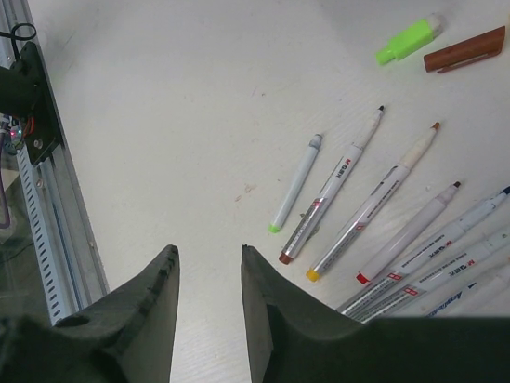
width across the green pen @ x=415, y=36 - 0.015 m.
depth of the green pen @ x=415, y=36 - 0.233 m.
